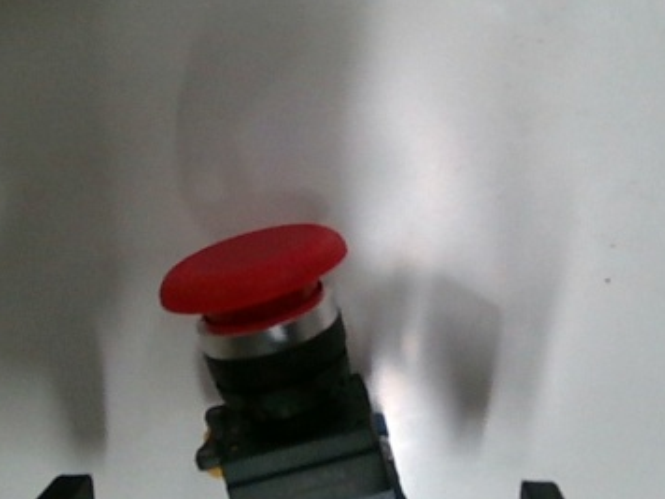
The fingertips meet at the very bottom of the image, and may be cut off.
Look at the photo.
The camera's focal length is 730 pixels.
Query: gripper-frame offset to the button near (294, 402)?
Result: 0.3 cm to the left; 2.9 cm up; 1.8 cm back
